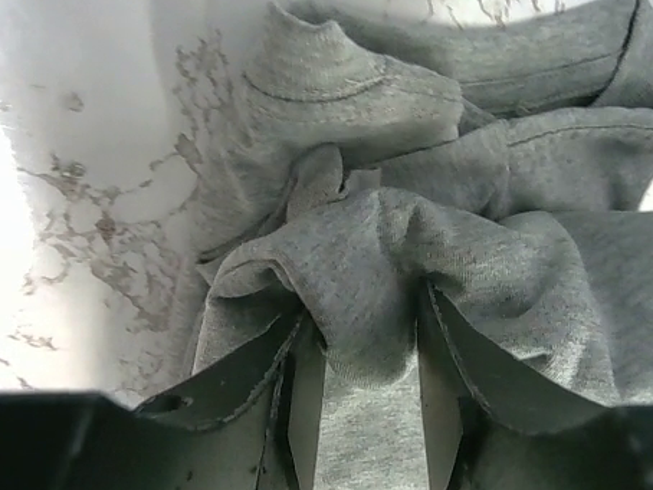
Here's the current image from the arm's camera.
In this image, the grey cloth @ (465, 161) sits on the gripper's right.
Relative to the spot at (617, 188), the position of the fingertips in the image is lower.
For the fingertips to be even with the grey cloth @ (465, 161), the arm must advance 4 centimeters.
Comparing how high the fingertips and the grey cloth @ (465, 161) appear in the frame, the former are lower.
